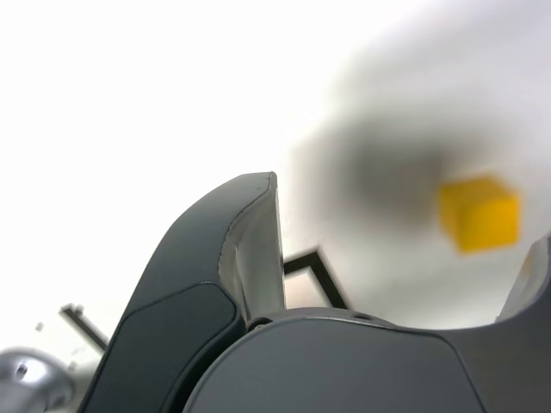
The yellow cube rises 4 cm from the tabletop.
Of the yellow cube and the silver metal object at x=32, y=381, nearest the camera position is the yellow cube.
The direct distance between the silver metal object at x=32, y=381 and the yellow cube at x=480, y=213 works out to 50 cm.
